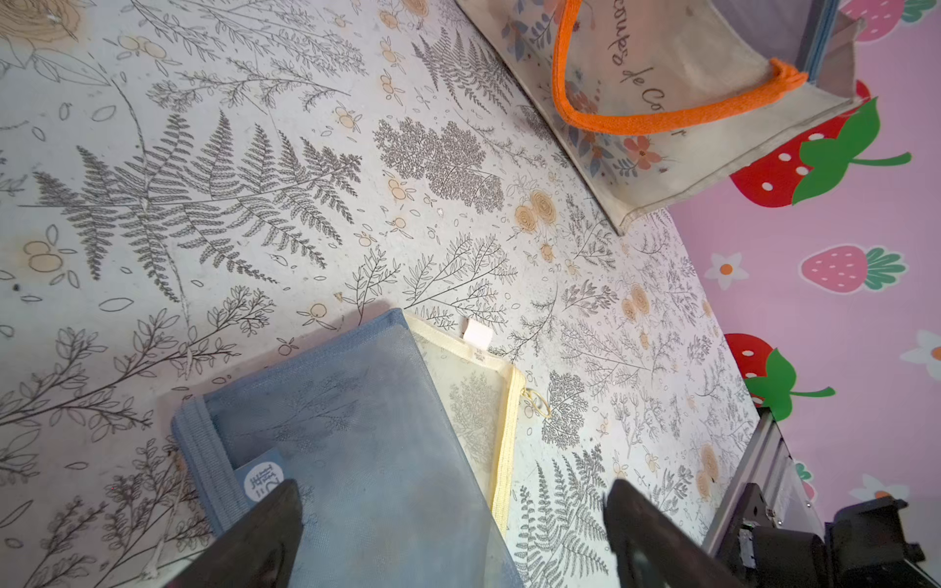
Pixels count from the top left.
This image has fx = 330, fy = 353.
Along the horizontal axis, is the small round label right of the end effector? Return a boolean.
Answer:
False
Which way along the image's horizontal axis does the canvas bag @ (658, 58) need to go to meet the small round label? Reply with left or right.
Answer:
Left
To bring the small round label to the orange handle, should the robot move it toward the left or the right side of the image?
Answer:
Right
